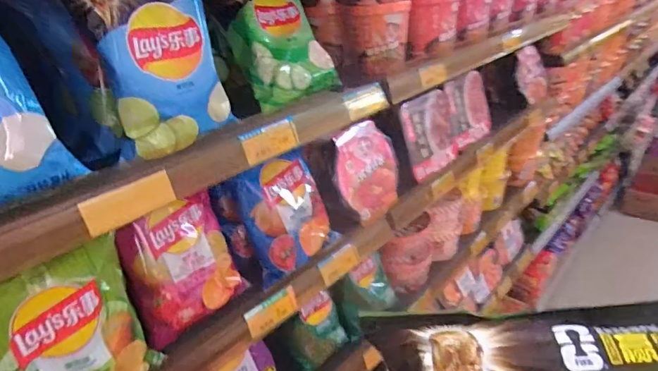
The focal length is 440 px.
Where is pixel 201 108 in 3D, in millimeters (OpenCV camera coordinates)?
(-141, -85, 481)

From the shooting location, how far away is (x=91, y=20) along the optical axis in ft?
1.349

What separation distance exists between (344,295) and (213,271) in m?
0.347

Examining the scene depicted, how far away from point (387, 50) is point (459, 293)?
72.7cm

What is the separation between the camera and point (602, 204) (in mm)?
2168

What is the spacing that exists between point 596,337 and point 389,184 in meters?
0.629

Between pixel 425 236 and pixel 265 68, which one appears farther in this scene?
pixel 425 236

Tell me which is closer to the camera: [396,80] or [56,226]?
[56,226]

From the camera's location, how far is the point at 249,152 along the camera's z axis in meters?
0.530

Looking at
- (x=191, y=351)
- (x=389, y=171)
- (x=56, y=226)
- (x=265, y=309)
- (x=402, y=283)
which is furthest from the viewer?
(x=402, y=283)

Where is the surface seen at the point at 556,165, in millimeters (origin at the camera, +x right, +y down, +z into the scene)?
(844, -74, 1612)

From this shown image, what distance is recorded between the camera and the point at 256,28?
59.5cm

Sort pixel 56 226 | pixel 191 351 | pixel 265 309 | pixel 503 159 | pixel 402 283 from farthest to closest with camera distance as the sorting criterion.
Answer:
pixel 503 159
pixel 402 283
pixel 265 309
pixel 191 351
pixel 56 226

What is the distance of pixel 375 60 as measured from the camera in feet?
2.418

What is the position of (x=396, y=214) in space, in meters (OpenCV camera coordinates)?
(0.137, 0.058, 0.886)

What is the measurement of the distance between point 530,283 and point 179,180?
1451 millimetres

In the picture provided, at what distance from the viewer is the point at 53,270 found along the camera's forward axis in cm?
42.0

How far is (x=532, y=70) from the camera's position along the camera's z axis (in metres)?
1.208

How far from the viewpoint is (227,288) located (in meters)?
0.612

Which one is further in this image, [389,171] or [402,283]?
[402,283]

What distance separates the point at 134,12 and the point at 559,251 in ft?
5.678

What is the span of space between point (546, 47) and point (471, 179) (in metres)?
0.449

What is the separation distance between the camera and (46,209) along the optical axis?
402 mm
